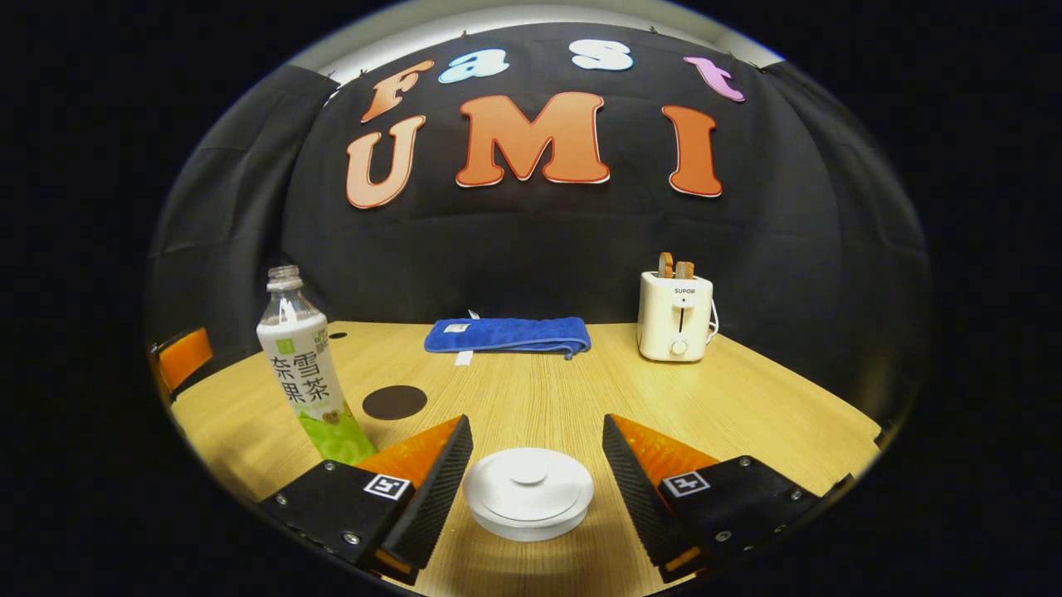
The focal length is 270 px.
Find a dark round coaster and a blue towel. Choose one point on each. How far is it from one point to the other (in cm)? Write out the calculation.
Dark round coaster: at (392, 403), depth ≈ 30.2 cm
Blue towel: at (477, 334), depth ≈ 55.6 cm
Difference in the image plane ≈ 10.6 cm
Depth difference = 55.6 - 30.2 = 25.4 cm
Total distance = √(difference in the image plane² + depth difference²) = √(10.6² + 25.4²) = 27.5 cm
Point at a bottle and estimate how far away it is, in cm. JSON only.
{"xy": [333, 421], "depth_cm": 12.7}
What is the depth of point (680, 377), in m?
0.381
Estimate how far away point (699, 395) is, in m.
0.315
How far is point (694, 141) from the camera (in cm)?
50.5
